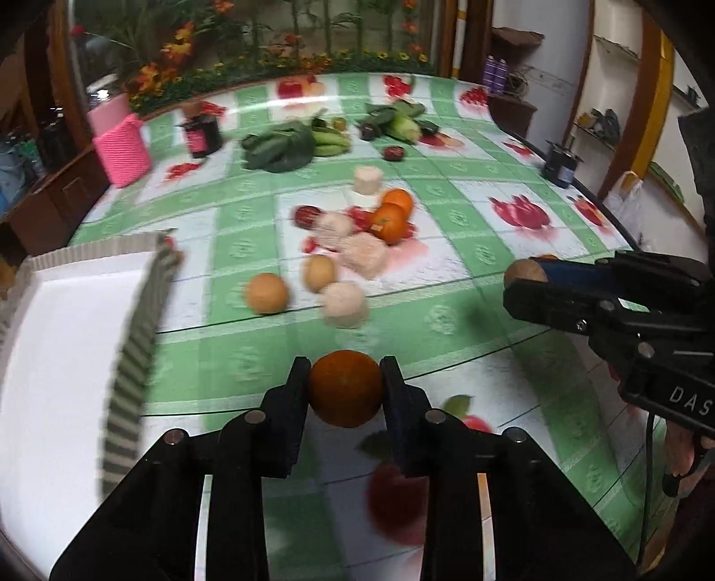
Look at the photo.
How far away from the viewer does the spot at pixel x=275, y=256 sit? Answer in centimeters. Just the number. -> 20.2
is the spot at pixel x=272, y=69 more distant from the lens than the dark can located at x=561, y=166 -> yes
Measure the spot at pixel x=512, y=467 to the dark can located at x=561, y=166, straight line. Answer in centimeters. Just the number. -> 44.7
